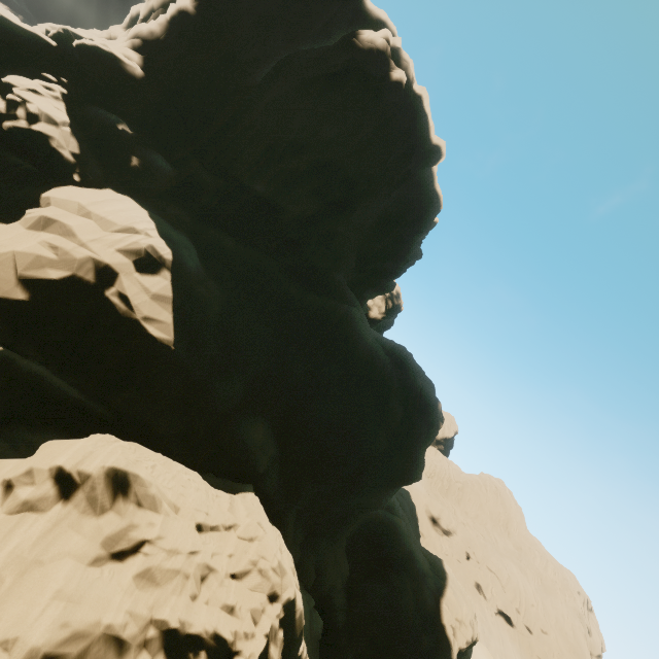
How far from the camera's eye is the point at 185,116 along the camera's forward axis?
2461cm

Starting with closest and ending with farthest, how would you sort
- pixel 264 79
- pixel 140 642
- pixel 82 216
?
1. pixel 140 642
2. pixel 82 216
3. pixel 264 79

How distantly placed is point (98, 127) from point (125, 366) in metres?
14.4

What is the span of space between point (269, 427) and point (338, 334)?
1068cm

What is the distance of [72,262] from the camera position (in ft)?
51.6

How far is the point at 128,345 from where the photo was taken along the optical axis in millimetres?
17328

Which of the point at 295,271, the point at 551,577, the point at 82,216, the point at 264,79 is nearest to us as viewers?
the point at 82,216

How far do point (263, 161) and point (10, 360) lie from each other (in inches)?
872

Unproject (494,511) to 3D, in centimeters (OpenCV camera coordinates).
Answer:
(3708, 4078, 7394)

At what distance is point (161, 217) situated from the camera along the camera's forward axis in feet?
70.7

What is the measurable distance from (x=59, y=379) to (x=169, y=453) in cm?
738

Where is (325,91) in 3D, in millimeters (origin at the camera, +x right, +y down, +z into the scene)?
(-261, -17283, 23891)

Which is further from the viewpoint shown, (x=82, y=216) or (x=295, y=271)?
(x=295, y=271)

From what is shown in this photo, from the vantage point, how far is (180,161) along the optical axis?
24.8 meters

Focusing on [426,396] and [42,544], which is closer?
[42,544]

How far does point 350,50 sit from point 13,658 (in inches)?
1313

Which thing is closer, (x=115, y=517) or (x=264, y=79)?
(x=115, y=517)

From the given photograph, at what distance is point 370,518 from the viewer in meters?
35.9

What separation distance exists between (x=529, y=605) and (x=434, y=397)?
52.3 m

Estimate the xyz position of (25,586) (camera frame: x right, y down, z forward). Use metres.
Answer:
(-8.00, 6.76, 8.66)

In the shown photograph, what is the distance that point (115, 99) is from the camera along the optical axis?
21.4 m

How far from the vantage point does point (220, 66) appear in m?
23.6

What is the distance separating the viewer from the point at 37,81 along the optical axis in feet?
58.3
